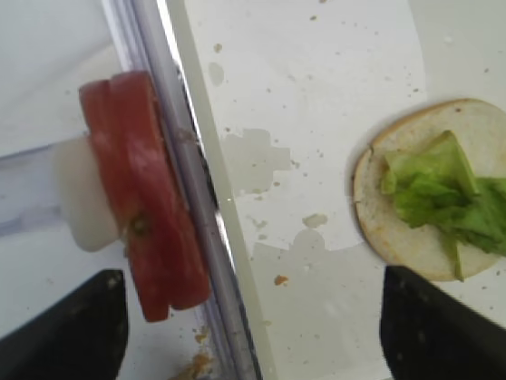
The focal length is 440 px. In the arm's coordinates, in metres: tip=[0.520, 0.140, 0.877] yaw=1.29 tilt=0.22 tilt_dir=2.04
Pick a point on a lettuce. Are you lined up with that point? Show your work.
Lettuce: pixel (490, 213)
Spot straight below the gripper: (220, 211)
Offset right in the picture ≈ 0.108 m
Offset up in the picture ≈ 0.006 m
Picture right, in the arm's axes = (cos(yaw), sin(yaw)) = (cos(1.29), sin(1.29)) = (0.277, 0.961)
Picture up, in the arm's axes = (-sin(yaw), cos(yaw)) = (-0.961, 0.277)
Move = offset right * picture right + offset up * picture up = 0.108 * (0.277, 0.961) + 0.006 * (-0.961, 0.277) = (0.024, 0.105) m
New position = tip + move = (0.520, 0.140) + (0.024, 0.105) = (0.544, 0.245) m
Distance to move = sqrt(0.024^2 + 0.105^2) = 0.108 m
Lined up (within 0.02 m)? 0.108 >= 0.02, so no
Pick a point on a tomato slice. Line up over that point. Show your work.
Tomato slice: pixel (183, 278)
Spot straight below the gripper: (220, 211)
Offset right in the picture ≈ -0.019 m
Offset up in the picture ≈ -0.011 m
Picture right, in the arm's axes = (cos(yaw), sin(yaw)) = (cos(1.29), sin(1.29)) = (0.277, 0.961)
Picture up, in the arm's axes = (-sin(yaw), cos(yaw)) = (-0.961, 0.277)
Move = offset right * picture right + offset up * picture up = -0.019 * (0.277, 0.961) + (-0.011) * (-0.961, 0.277) = (0.005, -0.021) m
New position = tip + move = (0.520, 0.140) + (0.005, -0.021) = (0.525, 0.119) m
Distance to move = sqrt(0.005^2 + (-0.021)^2) = 0.022 m
Lined up before the move (within 0.02 m)? 0.022 >= 0.02, so no
